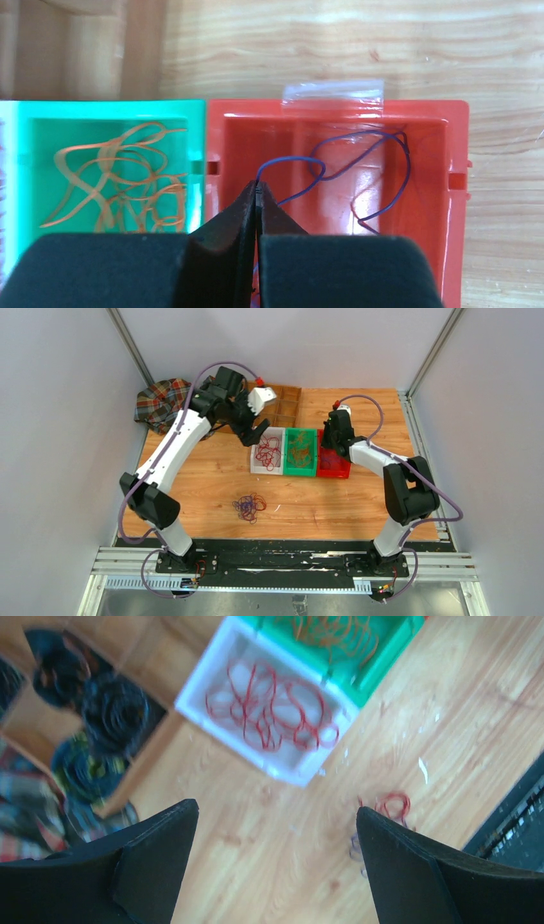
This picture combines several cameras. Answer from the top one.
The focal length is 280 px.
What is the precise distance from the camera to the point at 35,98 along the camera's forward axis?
8.52 inches

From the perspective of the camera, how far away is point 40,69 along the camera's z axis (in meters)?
0.218

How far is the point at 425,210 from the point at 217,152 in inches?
4.20

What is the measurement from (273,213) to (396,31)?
16.9cm

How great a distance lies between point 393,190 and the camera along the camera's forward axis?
189 millimetres

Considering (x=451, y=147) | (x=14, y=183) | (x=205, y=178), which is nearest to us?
(x=451, y=147)

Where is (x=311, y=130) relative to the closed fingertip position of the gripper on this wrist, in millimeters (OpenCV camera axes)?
(37, -36, 54)

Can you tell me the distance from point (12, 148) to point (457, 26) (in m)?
0.295

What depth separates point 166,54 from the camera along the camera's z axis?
0.229m

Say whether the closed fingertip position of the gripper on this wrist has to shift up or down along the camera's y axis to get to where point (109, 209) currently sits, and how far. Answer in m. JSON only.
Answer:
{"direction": "down", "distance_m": 0.026}

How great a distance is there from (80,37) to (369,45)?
242 mm

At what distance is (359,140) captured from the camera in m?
0.197

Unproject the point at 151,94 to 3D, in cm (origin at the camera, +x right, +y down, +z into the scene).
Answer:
(-9.5, -4.7, 22.1)

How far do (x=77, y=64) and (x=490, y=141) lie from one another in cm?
32.9

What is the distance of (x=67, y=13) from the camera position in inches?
9.11

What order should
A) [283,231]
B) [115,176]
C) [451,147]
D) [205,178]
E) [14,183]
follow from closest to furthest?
[283,231]
[451,147]
[205,178]
[14,183]
[115,176]

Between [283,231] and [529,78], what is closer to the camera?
[283,231]

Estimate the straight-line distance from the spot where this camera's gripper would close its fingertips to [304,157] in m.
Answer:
0.066

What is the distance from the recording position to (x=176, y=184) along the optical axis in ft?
0.710

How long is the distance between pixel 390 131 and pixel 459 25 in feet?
0.281

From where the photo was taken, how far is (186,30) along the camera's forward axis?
22.5cm

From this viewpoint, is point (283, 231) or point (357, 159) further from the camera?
point (357, 159)

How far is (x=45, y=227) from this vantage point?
0.560 ft

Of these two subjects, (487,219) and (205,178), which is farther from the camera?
(487,219)

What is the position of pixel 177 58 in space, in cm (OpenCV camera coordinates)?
(-7.6, -7.8, 22.7)

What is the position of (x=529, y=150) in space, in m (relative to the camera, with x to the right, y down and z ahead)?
(0.170, -0.001, 0.178)

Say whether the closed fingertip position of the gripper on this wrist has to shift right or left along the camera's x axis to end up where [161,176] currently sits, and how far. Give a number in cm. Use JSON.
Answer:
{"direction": "left", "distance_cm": 8.2}
